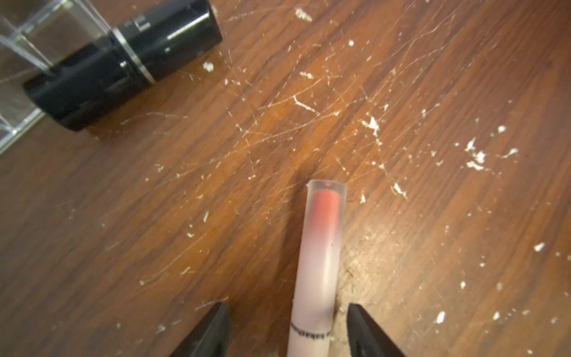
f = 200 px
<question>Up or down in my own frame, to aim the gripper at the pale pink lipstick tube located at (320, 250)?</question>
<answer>Up</answer>
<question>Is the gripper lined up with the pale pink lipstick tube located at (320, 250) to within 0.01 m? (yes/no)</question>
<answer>No</answer>
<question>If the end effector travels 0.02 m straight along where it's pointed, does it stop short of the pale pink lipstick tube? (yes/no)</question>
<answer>No</answer>
